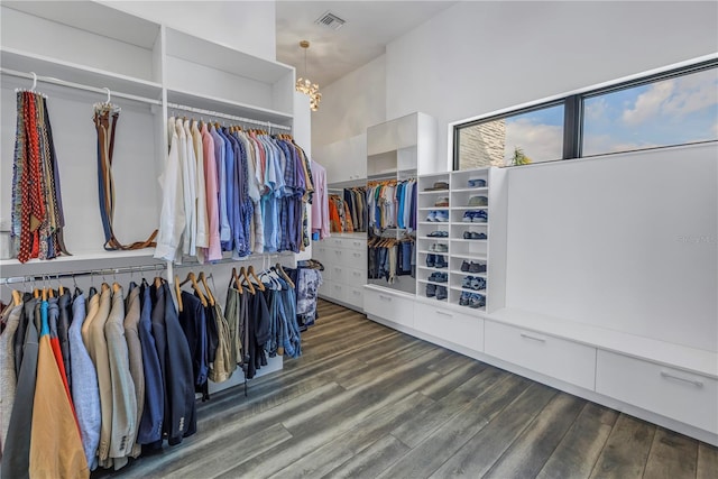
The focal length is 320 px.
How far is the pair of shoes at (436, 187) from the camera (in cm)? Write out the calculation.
Endpoints: (424, 188), (449, 187)
True span ≈ 25.7 cm
Apparent span = √((449 − 424)² + (188 − 187)²) = 25 px
Depth = focal length × true span / apparent span = 320 × 25.7 / 25 = 329.0 cm
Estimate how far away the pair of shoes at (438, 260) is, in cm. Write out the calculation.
Endpoints: (425, 260), (447, 263)
True span ≈ 23.0 cm
Apparent span = √((447 − 425)² + (263 − 260)²) = 22 px
Depth = focal length × true span / apparent span = 320 × 23.0 / 22 = 334.5 cm
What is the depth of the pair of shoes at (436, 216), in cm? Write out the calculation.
Endpoints: (426, 215), (448, 215)
True span ≈ 22.5 cm
Apparent span = 448 − 426 = 22 px
Depth = focal length × true span / apparent span = 320 × 22.5 / 22 = 327.3 cm
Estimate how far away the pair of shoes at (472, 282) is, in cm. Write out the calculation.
Endpoints: (462, 281), (486, 285)
True span ≈ 22.5 cm
Apparent span = √((486 − 462)² + (285 − 281)²) = 24 px
Depth = focal length × true span / apparent span = 320 × 22.5 / 24 = 300.0 cm
